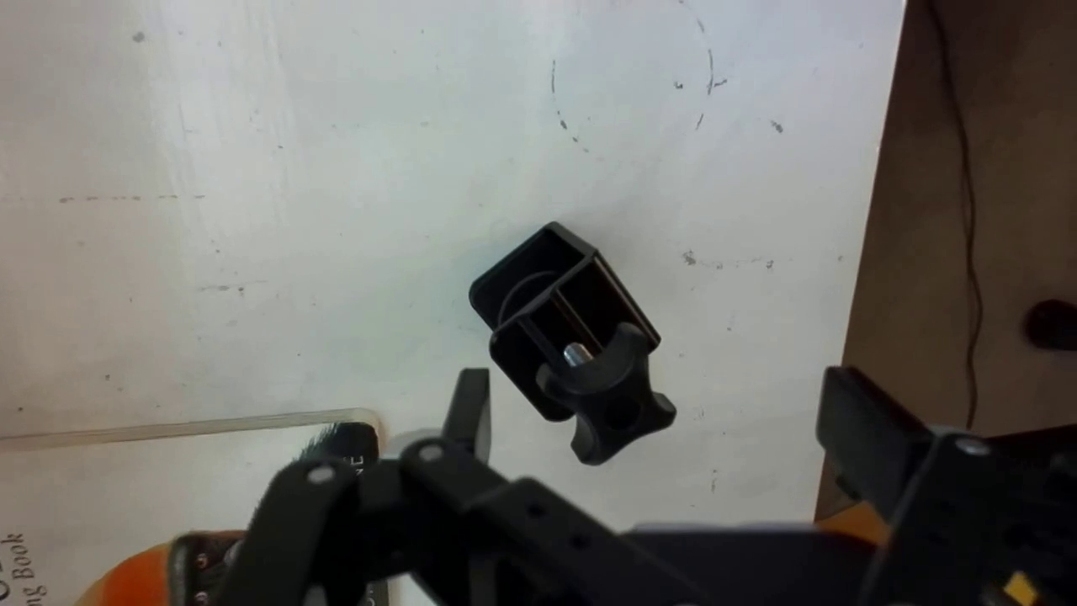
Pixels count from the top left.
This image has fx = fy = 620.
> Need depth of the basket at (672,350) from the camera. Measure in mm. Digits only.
not in this picture
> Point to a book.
(211,470)
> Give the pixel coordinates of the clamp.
(571,325)
